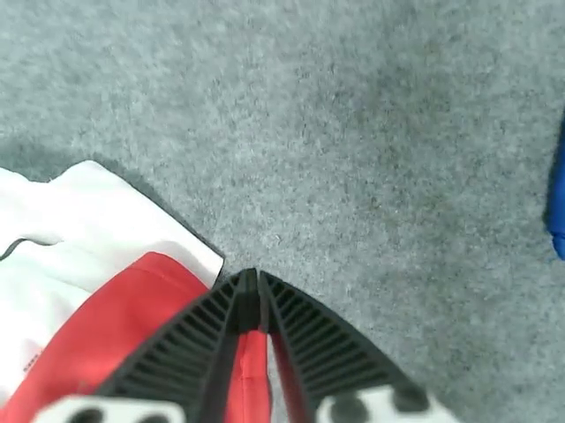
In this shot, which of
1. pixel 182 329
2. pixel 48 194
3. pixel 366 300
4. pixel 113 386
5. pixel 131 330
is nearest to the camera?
pixel 113 386

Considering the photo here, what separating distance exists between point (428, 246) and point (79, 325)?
0.208m

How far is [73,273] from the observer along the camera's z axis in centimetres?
22.1

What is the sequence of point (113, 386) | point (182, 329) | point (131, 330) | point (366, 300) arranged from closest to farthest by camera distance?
point (113, 386), point (182, 329), point (131, 330), point (366, 300)

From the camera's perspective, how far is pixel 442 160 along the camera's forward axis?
257 mm

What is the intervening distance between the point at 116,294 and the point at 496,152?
24.3cm

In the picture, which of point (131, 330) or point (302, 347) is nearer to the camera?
point (302, 347)

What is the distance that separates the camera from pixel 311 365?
0.088 meters

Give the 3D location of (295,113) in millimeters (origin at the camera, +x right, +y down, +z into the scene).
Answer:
(9, -66, 262)

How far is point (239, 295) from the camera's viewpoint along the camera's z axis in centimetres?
11.8

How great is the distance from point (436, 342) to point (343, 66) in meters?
0.191

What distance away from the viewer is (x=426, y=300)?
26.3 cm

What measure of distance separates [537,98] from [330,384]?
250 mm

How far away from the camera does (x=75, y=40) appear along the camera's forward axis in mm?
270

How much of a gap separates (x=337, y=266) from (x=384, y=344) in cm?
6.0

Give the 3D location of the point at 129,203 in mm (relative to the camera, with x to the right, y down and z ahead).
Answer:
(-97, -6, 255)

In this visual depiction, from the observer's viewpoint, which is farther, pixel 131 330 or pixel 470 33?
pixel 470 33

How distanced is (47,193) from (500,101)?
284 millimetres

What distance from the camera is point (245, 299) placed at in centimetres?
12.0

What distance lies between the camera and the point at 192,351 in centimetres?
9.2

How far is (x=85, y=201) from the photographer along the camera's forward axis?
243 millimetres

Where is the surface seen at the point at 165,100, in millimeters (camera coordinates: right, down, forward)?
(-78, -75, 267)

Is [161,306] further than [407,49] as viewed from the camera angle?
No
